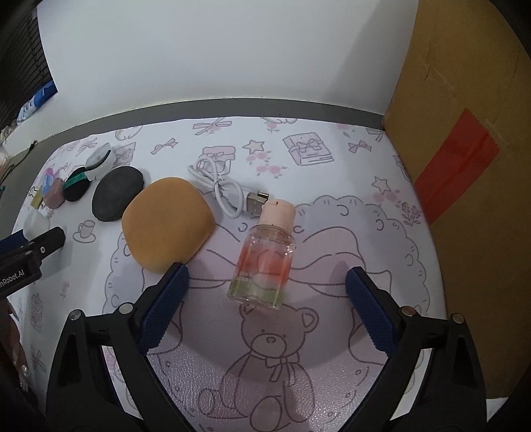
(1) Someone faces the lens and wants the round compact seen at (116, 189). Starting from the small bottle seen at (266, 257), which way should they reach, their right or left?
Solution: right
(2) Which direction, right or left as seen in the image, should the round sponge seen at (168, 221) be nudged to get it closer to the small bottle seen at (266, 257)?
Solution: right
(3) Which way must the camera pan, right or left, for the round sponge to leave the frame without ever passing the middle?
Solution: right
